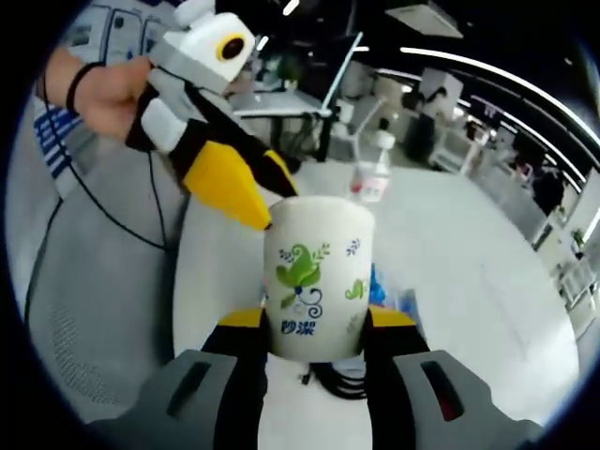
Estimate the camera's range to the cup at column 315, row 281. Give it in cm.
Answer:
8 cm
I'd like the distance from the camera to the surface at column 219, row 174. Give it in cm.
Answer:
8 cm
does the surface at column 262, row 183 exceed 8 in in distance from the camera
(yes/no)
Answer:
no
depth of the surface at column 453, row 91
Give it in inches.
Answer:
90 in
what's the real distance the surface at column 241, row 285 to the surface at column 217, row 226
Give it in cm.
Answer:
12 cm
